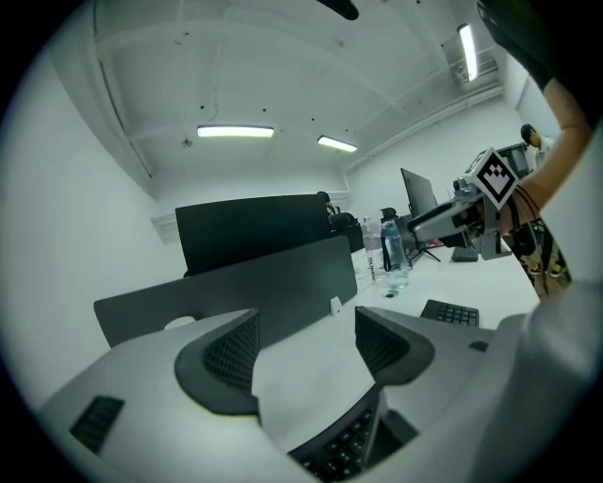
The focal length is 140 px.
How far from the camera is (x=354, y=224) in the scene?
159.5 centimetres

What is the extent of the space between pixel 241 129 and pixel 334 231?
2001mm

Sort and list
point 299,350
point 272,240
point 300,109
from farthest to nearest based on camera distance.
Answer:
point 300,109 > point 272,240 > point 299,350

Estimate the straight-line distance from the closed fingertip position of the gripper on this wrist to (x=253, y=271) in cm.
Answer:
26.6

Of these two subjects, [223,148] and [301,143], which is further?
[301,143]

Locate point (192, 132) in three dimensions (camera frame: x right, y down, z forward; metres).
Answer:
(-1.953, -1.915, 1.777)

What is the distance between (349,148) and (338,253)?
3.444 meters

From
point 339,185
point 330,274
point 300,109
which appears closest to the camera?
point 330,274

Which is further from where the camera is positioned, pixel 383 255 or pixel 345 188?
pixel 345 188

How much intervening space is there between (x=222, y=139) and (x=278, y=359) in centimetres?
336.0

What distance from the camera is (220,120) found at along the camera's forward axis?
1834mm

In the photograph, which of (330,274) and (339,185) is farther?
(339,185)

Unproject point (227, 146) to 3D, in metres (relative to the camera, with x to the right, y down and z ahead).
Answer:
(-1.567, -1.956, 2.456)

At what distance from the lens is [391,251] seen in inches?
18.51

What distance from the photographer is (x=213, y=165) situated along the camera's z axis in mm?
2655

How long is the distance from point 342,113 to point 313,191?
2059 millimetres

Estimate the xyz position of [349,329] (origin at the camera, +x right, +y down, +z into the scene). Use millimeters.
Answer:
(130, 251, 346)

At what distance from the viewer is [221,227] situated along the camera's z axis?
0.430 meters

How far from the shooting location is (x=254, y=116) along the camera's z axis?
202.4 cm

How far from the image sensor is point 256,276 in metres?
0.343

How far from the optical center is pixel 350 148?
9.654ft

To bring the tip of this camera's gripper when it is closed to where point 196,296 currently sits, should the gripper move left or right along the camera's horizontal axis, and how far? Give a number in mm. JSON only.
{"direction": "left", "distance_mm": 250}

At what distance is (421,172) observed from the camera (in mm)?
2468

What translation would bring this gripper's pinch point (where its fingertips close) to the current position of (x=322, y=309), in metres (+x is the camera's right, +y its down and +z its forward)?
(0.058, 0.173, 0.318)

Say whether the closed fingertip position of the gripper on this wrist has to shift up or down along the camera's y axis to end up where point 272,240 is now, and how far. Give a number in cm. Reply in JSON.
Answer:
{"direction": "up", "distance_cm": 5.2}

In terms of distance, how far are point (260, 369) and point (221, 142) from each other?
11.213 feet

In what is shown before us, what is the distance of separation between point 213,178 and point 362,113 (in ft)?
11.833
